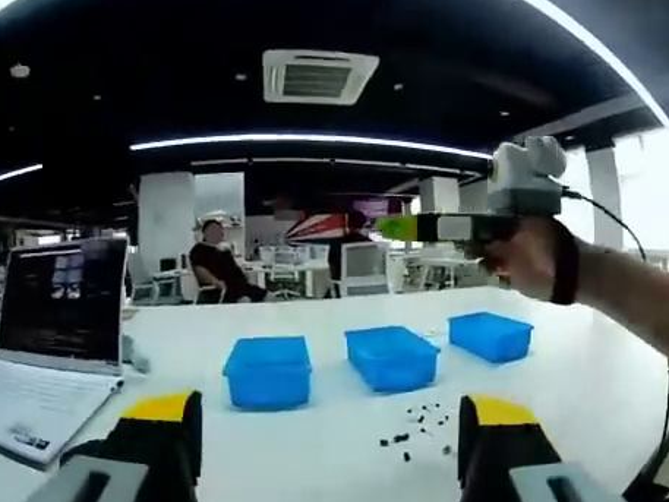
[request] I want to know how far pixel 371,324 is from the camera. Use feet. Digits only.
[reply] 2.7
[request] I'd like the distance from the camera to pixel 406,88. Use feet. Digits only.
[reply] 9.2
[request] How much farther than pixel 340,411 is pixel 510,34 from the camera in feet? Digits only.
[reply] 4.5
